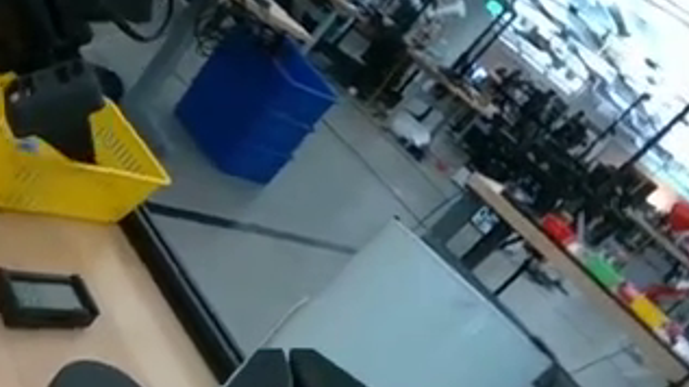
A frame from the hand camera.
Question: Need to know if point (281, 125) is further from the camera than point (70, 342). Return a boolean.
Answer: true

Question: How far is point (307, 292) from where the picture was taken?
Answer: 285.5 cm

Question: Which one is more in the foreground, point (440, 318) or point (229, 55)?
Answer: point (440, 318)

